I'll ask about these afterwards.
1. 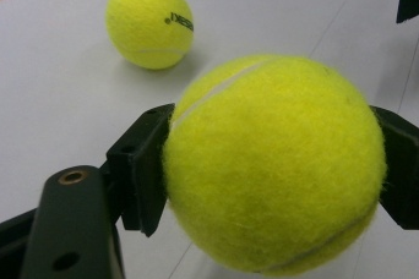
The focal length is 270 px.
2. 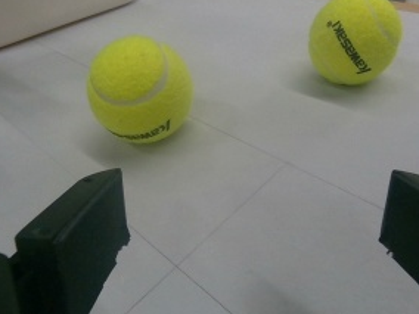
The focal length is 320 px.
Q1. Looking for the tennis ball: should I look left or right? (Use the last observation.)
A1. Left

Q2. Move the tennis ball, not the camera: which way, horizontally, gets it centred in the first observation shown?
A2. Left

